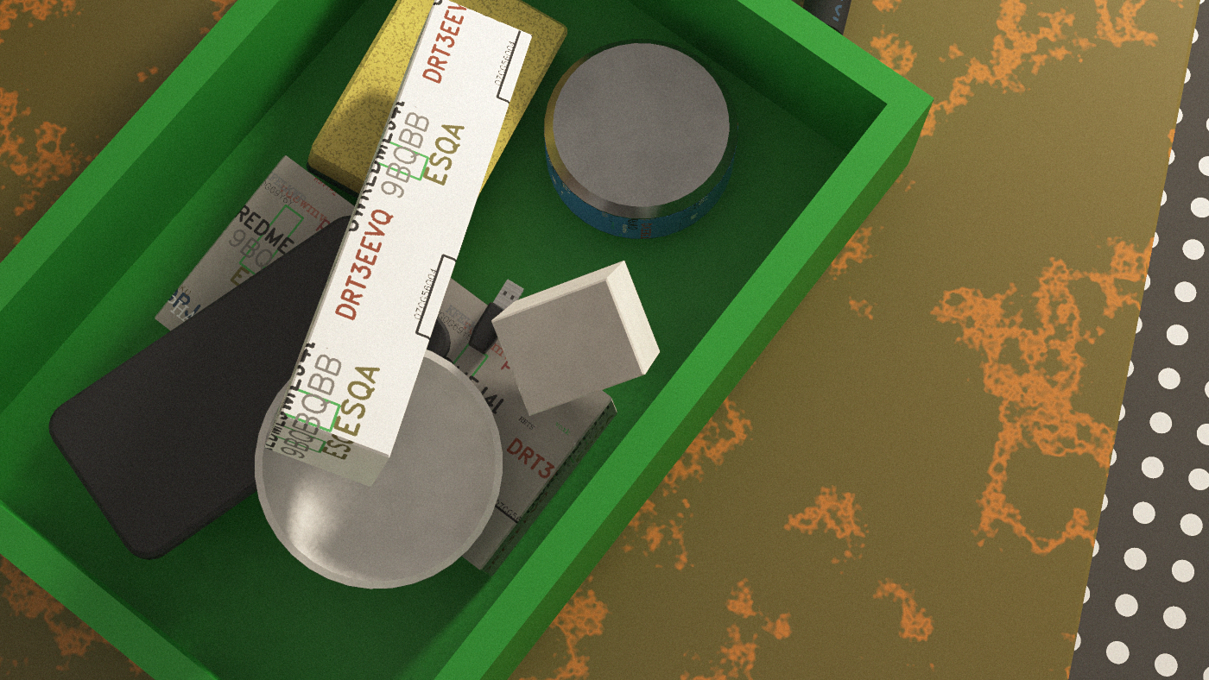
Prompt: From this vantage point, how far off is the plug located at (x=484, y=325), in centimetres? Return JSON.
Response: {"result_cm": 81.1}

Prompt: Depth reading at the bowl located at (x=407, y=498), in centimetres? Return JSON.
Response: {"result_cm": 80.7}

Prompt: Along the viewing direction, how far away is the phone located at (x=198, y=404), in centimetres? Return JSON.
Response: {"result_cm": 80.6}

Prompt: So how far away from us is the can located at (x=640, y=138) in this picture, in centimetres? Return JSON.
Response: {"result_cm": 86.0}

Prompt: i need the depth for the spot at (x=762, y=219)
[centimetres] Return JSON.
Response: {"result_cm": 88.6}

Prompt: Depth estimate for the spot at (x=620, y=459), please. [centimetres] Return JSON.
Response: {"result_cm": 78.1}

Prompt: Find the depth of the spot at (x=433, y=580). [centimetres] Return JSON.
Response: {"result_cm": 84.0}

